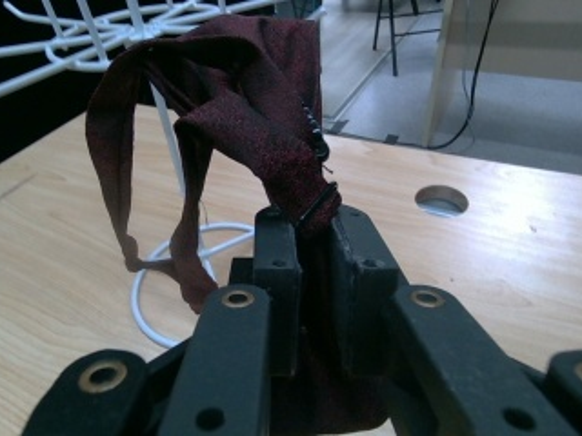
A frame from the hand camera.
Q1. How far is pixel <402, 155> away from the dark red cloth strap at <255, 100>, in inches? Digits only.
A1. 14.3

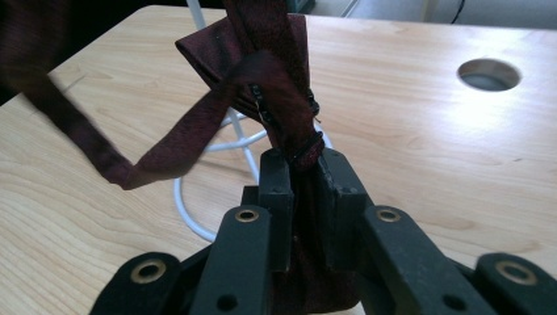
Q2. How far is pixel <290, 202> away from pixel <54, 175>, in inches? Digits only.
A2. 11.8

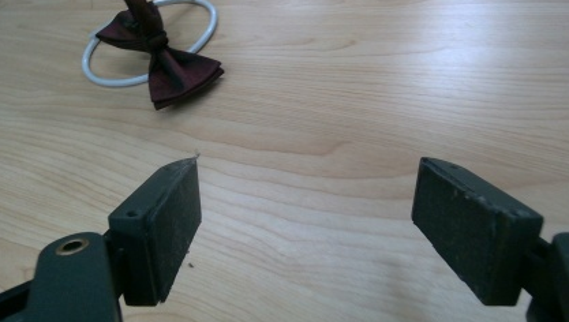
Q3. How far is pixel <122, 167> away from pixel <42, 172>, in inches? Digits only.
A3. 2.5

